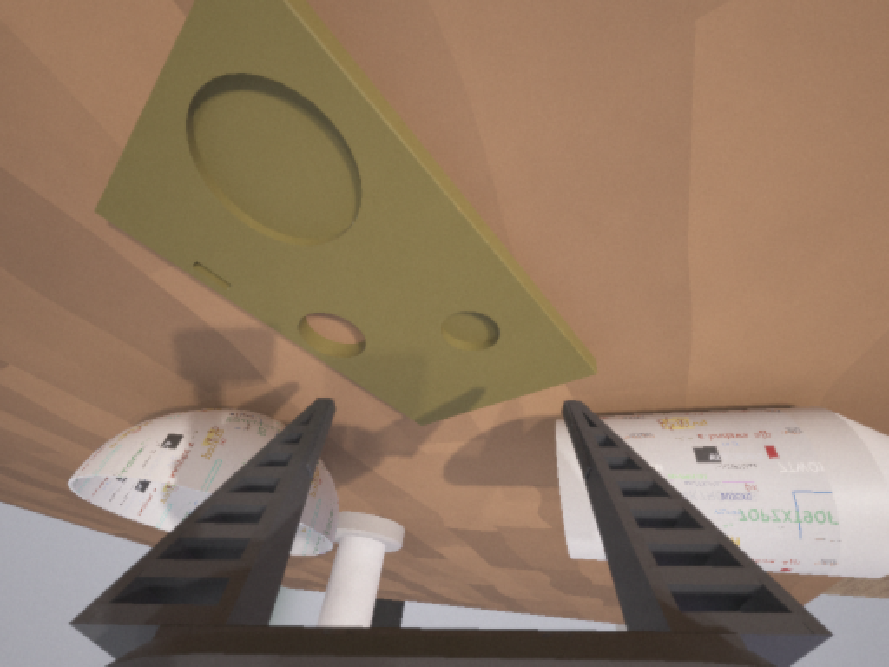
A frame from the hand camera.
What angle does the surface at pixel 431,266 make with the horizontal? around 0 degrees
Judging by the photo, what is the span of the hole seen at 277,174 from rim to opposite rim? around 52 mm
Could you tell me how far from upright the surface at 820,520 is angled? around 41 degrees
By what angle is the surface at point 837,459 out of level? around 85 degrees
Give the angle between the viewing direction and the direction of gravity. around 49 degrees
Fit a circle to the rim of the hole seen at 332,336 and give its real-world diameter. around 31 mm
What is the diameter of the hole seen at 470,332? around 25 mm
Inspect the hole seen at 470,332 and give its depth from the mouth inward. around 5 mm
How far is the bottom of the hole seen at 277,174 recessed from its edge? around 4 mm
